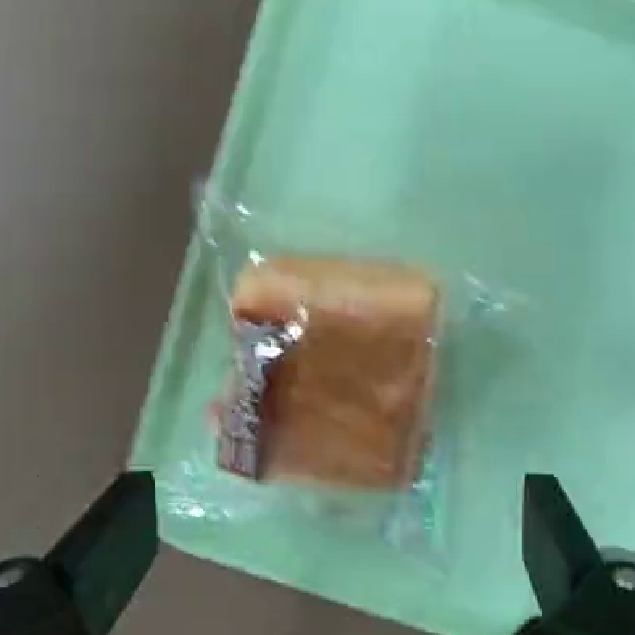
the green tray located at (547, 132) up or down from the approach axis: up
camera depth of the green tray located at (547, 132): 23 centimetres
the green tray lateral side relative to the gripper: right
